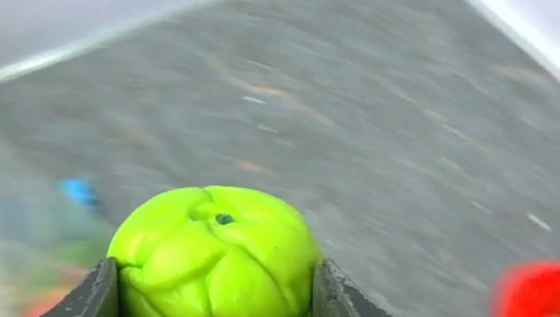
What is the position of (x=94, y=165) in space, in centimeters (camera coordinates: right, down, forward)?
(-20.3, 0.8, 63.2)

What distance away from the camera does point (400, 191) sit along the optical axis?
1.999 feet

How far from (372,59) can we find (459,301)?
317mm

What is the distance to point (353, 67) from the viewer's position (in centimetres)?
72.2

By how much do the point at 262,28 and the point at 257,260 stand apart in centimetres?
66.6

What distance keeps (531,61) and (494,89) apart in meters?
0.07

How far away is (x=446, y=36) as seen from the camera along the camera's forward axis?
757mm

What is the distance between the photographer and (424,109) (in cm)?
68.1

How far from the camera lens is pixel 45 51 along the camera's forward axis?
29.66 inches

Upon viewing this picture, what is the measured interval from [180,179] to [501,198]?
0.32m

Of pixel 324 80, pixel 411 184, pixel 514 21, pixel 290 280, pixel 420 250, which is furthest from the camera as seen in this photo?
pixel 514 21

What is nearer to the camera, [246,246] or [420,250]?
[246,246]

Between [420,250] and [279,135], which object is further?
[279,135]

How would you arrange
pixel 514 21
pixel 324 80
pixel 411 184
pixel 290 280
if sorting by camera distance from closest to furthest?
pixel 290 280 → pixel 411 184 → pixel 324 80 → pixel 514 21

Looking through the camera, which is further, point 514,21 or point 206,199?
point 514,21

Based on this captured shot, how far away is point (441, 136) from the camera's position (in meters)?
0.66

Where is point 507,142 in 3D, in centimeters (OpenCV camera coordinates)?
(23.8, -1.6, 65.0)

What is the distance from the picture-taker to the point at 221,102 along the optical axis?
0.69m

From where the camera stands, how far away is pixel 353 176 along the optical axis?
623mm

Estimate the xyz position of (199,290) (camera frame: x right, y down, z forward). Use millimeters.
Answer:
(-17, 28, 124)

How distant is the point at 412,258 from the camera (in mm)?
561

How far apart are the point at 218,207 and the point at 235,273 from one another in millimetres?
22
